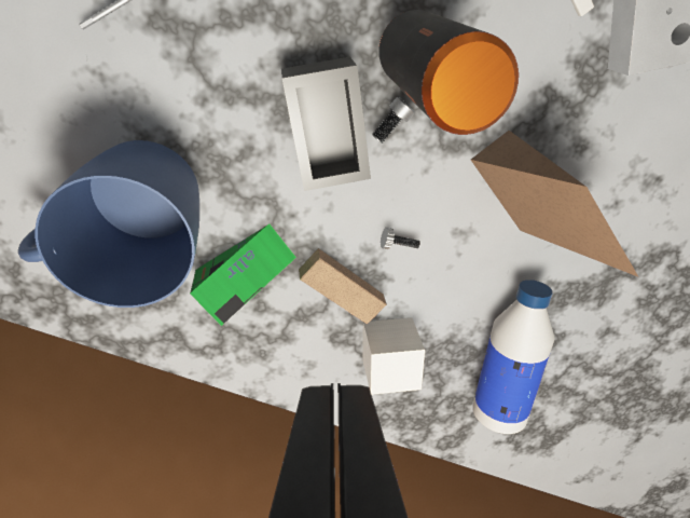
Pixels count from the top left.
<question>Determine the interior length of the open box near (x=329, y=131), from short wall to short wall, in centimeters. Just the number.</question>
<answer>6.8</answer>
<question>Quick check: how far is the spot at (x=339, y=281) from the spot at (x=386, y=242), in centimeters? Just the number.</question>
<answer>5.5</answer>
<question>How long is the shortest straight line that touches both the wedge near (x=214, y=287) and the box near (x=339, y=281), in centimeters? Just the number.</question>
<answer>0.9</answer>
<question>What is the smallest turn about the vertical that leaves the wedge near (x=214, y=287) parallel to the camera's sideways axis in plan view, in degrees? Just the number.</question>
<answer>31</answer>
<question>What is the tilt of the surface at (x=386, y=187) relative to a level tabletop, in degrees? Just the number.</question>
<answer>0</answer>
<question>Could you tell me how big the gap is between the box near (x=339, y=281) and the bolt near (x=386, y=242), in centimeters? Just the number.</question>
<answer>3.8</answer>
